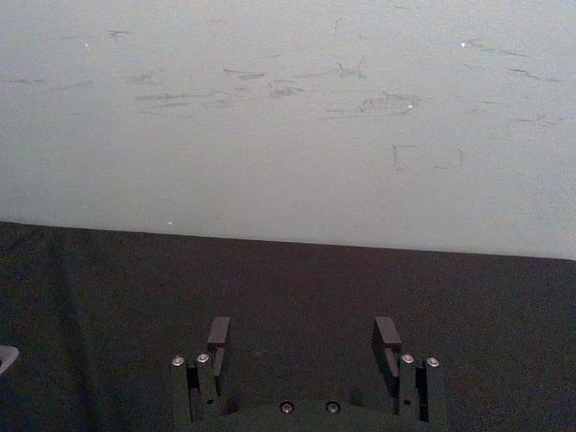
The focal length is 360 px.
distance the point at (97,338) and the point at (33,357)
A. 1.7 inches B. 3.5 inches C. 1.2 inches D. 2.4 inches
A
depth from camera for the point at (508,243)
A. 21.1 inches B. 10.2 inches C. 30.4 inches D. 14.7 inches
D
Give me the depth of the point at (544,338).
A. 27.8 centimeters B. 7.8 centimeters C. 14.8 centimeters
A
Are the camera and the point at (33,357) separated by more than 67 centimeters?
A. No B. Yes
A
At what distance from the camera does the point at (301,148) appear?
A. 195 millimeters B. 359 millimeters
B
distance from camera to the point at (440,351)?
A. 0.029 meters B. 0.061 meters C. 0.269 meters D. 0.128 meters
C
